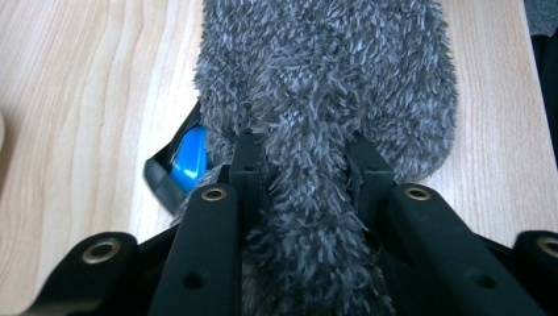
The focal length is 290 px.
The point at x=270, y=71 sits 9.7 cm from the camera.
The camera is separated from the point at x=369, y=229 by 8.4 cm.
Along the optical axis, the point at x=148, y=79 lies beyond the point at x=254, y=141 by 7.9 cm.
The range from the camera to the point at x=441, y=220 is 6.5 cm.
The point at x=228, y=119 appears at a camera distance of 10.4 cm.
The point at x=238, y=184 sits 8.1 cm from the camera.
